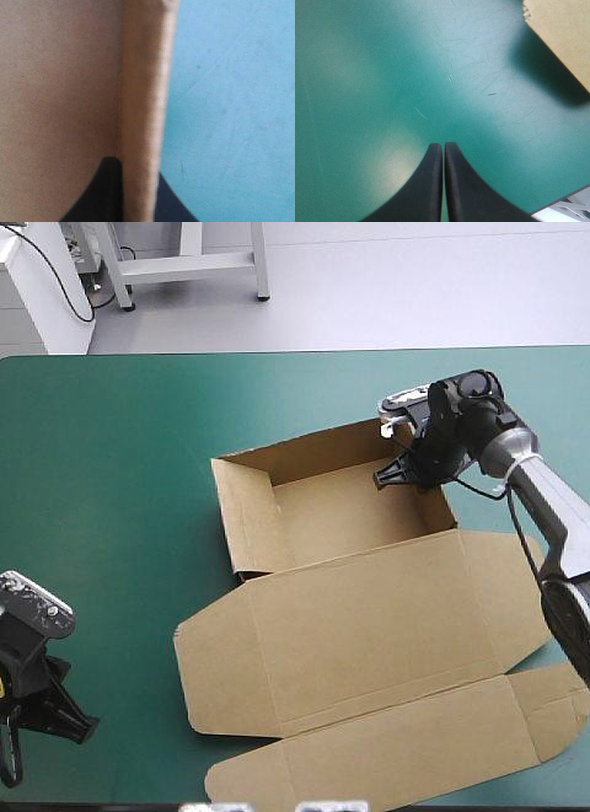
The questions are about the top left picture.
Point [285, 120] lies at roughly 18.2 centimeters from the camera.
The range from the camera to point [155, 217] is 8.3 centimeters.
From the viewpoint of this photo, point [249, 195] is 18.9 centimeters away.
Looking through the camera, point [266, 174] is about 18.8 centimeters away.
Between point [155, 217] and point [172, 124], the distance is 9.4 centimeters.
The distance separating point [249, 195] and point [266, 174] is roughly 1.4 centimeters.
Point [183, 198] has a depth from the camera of 18.7 centimeters.
